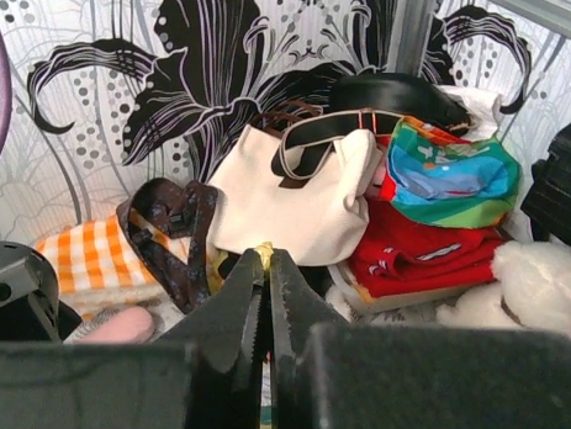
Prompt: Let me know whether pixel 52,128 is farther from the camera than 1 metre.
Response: no

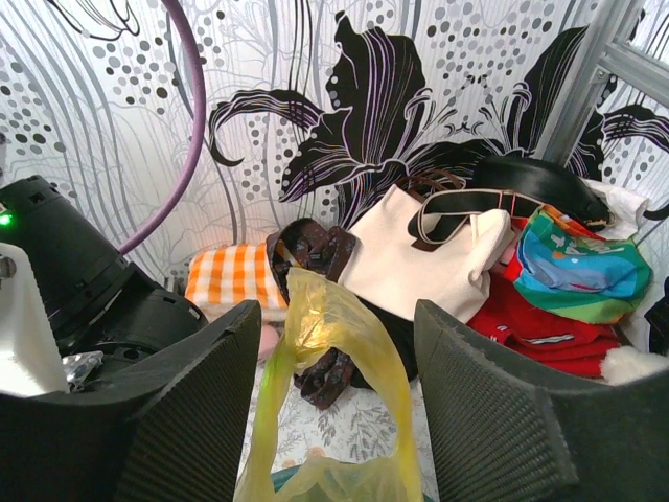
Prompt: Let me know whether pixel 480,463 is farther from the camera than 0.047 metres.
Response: yes

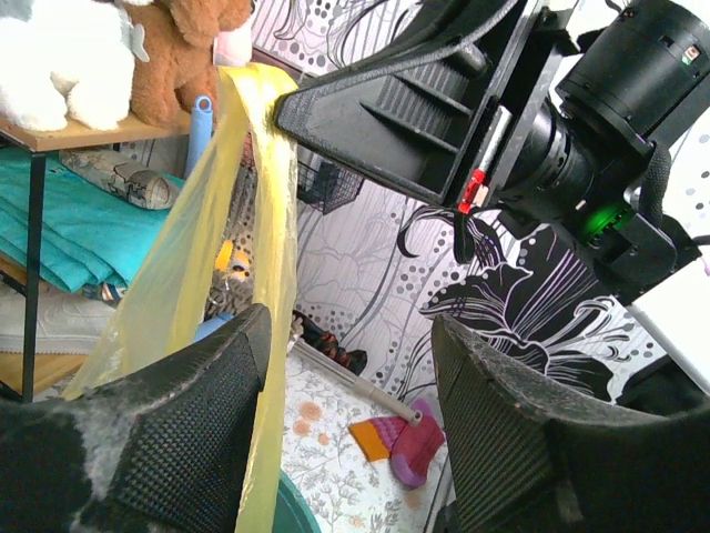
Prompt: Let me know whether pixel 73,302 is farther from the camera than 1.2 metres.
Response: no

